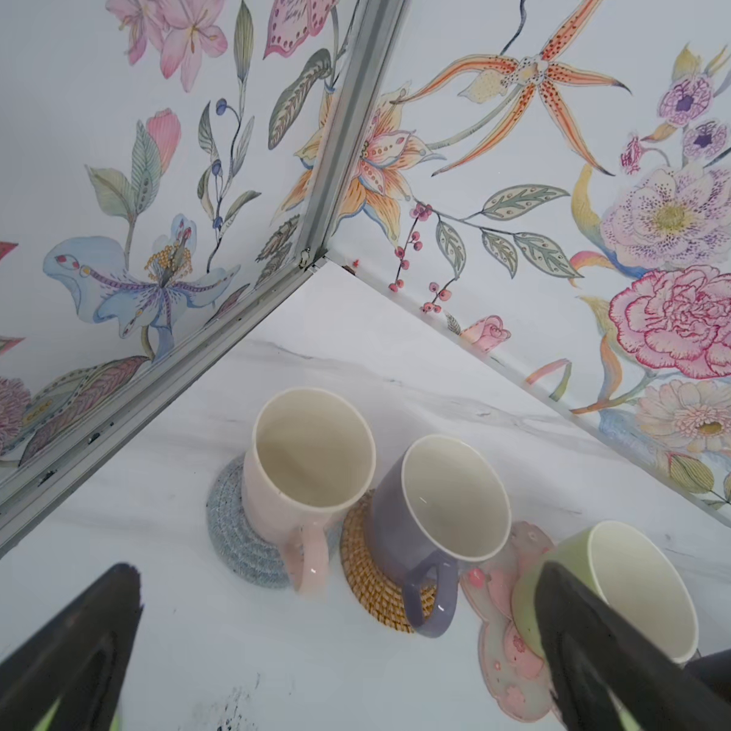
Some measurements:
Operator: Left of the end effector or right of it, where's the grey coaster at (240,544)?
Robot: left
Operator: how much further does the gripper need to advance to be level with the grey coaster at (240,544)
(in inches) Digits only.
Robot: 6.2
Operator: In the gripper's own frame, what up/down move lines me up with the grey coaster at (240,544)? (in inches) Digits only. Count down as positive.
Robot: 6.7
